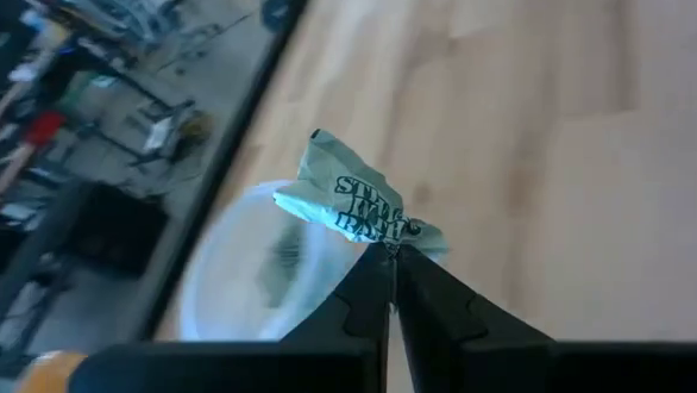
distance from the surface at (553,306) to the surface at (74,99) = 4.10 m
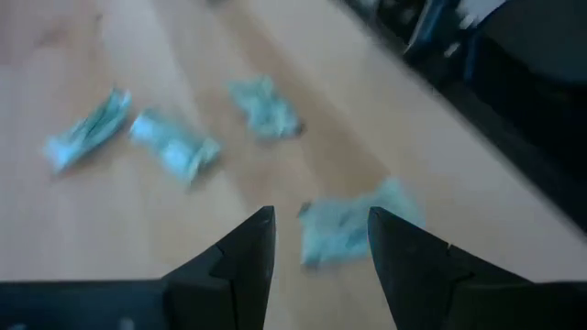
distance from the surface at (437,148) to the crumpled sachet at (348,227) = 0.07 m
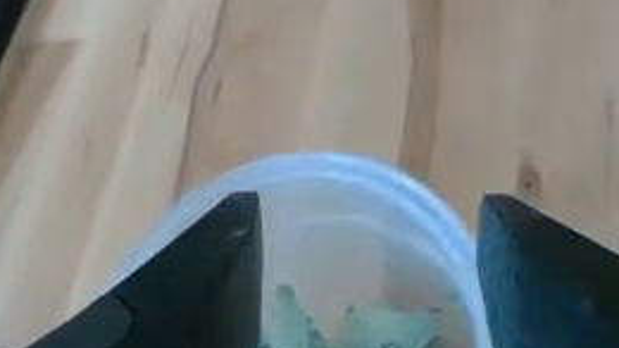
distance from the surface at (470,210) to the cup at (332,337) = 0.07 m
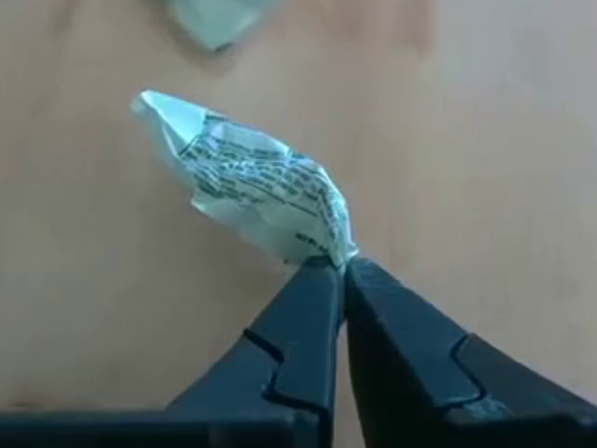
distance from the crumpled Stevia sachet at (245,178) to the surface at (81,150) = 0.04 m
